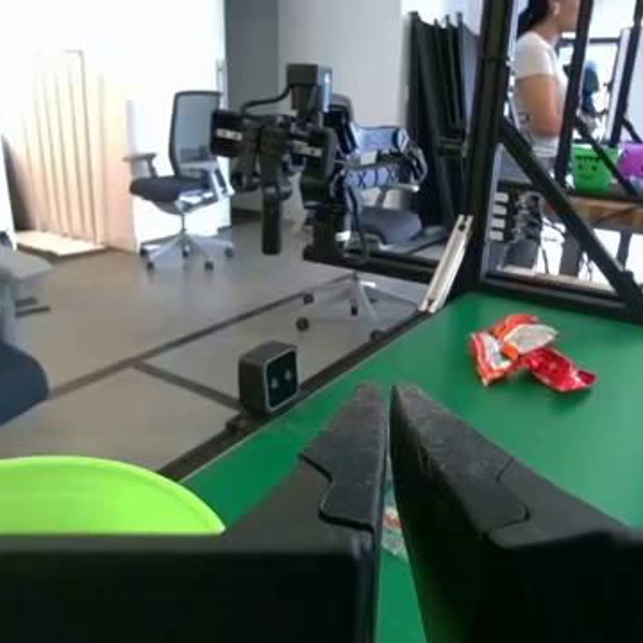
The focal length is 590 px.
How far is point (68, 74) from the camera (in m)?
4.108
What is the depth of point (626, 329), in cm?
69.6
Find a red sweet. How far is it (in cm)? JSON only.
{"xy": [551, 367], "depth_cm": 55.5}
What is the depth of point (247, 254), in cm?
441.9
